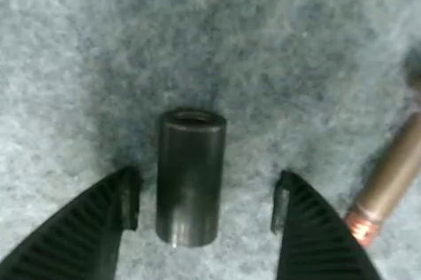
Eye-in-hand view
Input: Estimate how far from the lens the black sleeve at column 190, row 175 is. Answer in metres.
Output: 0.116 m.
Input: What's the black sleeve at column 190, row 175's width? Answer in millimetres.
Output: 20 mm.
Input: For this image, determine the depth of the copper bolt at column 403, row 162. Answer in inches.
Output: 4.7 in.
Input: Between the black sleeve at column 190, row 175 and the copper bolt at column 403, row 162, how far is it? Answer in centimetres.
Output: 6.4 cm.
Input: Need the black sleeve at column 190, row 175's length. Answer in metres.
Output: 0.043 m.
